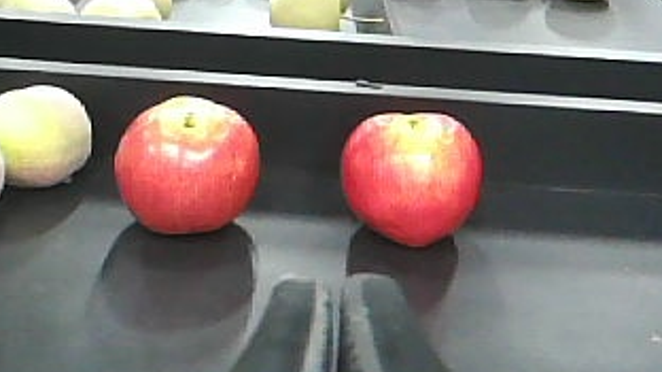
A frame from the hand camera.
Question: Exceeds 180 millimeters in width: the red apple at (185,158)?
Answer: no

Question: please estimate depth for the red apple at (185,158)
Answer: 690 millimeters

